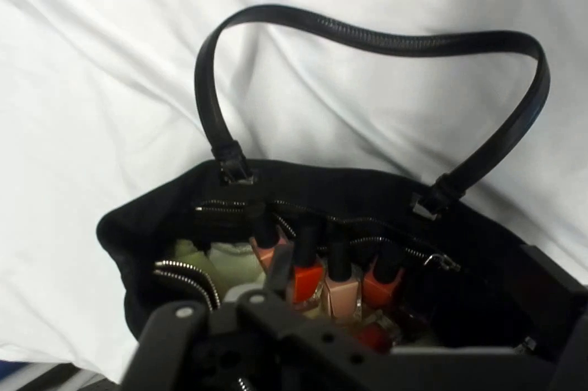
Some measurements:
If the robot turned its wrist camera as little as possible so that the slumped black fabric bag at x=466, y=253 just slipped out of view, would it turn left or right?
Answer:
Left
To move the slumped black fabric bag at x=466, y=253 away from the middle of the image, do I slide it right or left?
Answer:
Right
